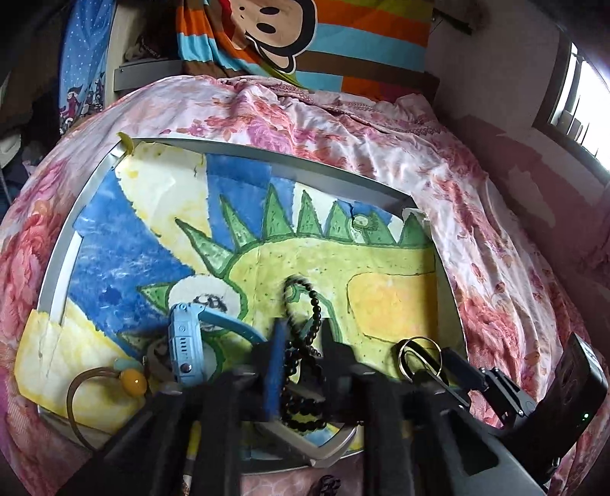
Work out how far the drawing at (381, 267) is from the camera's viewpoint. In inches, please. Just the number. 9.1
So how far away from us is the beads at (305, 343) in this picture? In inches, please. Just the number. 5.2
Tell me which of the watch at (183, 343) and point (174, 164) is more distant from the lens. point (174, 164)
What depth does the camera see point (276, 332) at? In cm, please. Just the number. 10.7
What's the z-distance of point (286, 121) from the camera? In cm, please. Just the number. 39.2
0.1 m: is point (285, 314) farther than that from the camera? Yep
